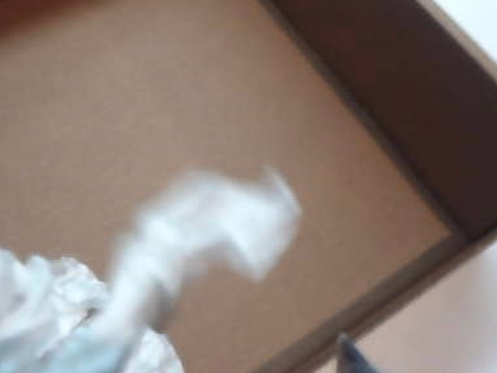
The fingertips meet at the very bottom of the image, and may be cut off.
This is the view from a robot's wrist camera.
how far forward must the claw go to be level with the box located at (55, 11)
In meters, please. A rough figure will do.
0.17
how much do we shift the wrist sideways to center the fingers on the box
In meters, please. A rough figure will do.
left 0.06
